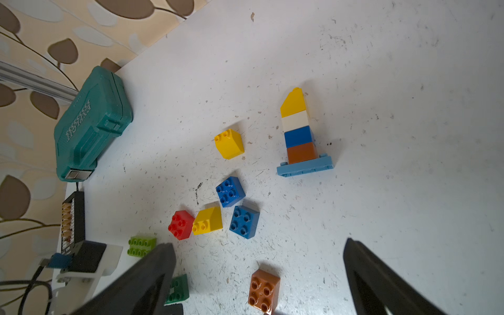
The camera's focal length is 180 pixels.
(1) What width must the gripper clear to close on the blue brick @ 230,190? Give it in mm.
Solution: roughly 36 mm
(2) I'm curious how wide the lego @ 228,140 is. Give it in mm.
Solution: roughly 39 mm
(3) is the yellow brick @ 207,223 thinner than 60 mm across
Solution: yes
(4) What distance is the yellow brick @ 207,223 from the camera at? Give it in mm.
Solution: roughly 253 mm
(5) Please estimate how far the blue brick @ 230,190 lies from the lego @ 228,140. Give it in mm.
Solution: roughly 69 mm
